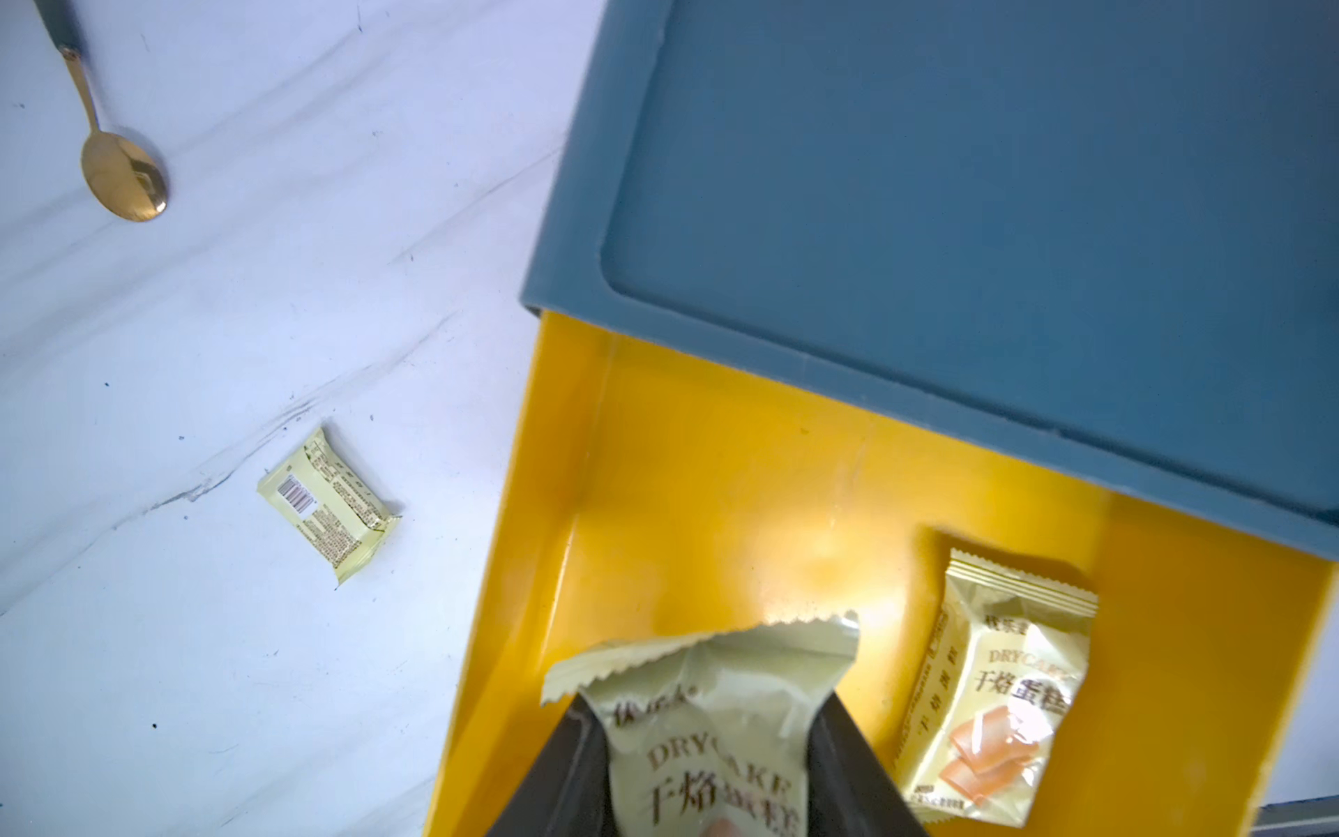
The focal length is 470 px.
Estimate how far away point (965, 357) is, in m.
0.09
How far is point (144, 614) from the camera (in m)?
0.29
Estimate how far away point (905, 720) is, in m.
0.17
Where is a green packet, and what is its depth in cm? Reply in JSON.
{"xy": [704, 704], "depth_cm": 8.1}
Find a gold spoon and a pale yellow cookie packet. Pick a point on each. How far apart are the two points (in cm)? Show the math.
Gold spoon: pixel (127, 167), depth ≈ 28.1 cm
Pale yellow cookie packet: pixel (314, 489), depth ≈ 28.9 cm
Offset across the image ≈ 21.1 cm
Depth offset = 28.9 − 28.1 = 0.8 cm
Straight-line distance = √(offset across the image² + depth offset²) = √(21.1² + 0.8²) = 21.1 cm
